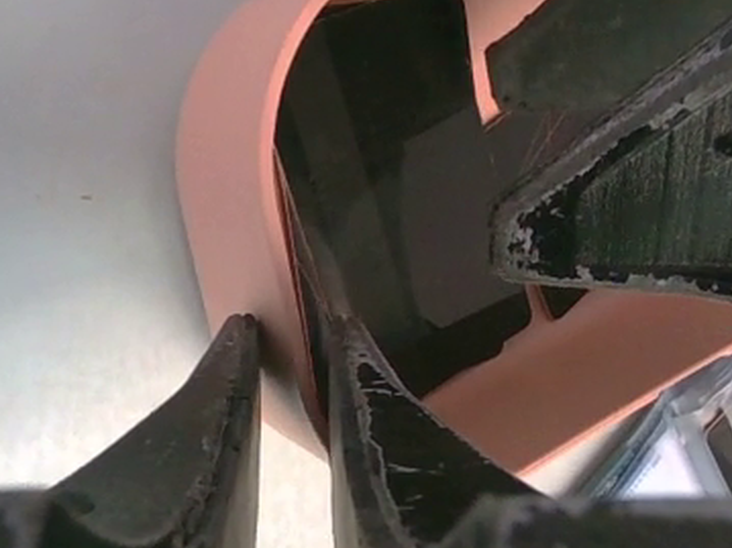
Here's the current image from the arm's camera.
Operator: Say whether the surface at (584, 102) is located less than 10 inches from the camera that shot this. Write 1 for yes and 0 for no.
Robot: 1
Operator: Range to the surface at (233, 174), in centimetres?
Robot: Roughly 14.0 centimetres
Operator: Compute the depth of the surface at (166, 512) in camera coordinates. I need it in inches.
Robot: Roughly 2.8 inches
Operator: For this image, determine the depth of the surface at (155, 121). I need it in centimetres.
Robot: Roughly 16.4 centimetres
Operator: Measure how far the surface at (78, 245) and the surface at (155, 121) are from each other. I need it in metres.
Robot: Roughly 0.028 metres
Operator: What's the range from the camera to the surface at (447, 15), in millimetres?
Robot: Roughly 193 millimetres
